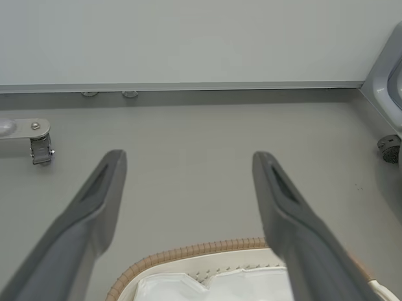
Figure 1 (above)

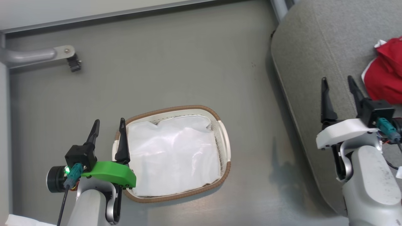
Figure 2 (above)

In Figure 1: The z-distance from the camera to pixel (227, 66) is 660 mm.
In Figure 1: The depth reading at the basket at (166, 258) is 340 mm.
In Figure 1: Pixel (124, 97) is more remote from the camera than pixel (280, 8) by 143 mm.
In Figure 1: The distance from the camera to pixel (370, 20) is 650 mm.
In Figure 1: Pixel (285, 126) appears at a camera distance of 737 mm.
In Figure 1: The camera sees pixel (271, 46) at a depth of 648 mm.
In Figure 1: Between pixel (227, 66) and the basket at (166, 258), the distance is 444 mm.
